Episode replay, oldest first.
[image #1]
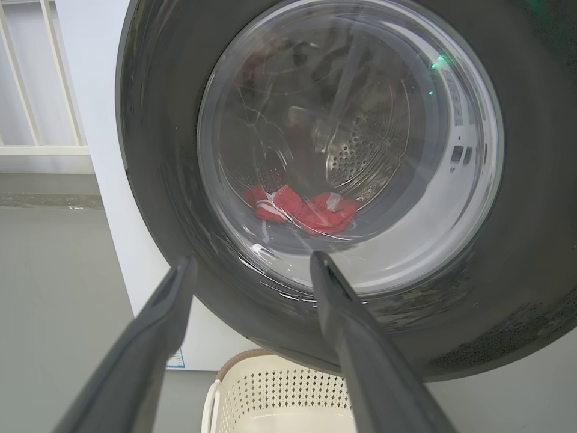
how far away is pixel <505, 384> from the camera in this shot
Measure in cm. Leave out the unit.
60.6
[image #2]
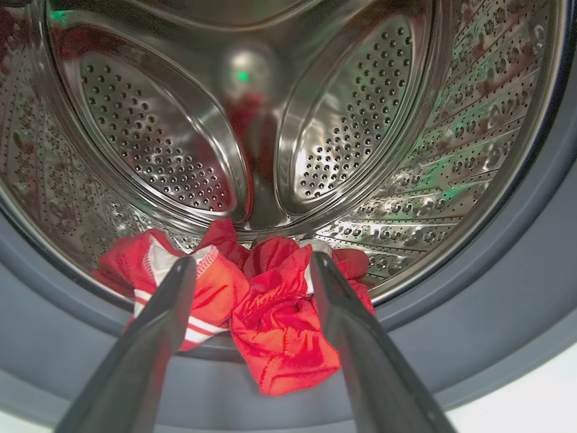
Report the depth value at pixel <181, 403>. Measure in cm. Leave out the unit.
16.2
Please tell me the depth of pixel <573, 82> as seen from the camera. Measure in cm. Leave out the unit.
14.5
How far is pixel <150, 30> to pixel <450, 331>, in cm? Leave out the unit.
37.9
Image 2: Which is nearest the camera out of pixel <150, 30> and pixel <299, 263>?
pixel <299, 263>
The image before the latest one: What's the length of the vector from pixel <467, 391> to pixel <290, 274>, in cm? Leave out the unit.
44.8
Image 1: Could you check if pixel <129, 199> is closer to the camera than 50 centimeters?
Yes.
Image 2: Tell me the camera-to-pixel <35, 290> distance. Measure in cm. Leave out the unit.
13.7
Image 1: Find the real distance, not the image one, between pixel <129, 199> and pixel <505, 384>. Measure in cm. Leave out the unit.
76.7
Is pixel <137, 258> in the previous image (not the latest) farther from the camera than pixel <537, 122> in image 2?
Yes.
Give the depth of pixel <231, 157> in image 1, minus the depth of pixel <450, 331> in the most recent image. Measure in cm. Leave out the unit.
21.9
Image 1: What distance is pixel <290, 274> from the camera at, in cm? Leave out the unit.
43.0
